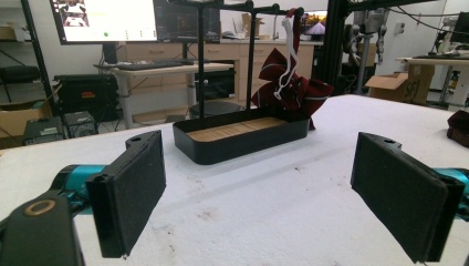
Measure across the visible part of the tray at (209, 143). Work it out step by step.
True size ≈ 19.7 cm
Opposite edges: (176, 145), (307, 124)
Size in pixels = √((307 − 176)² + (145 − 124)²) = 133 px
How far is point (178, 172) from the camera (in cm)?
27.4
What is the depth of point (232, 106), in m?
1.469
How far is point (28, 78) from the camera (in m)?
2.210
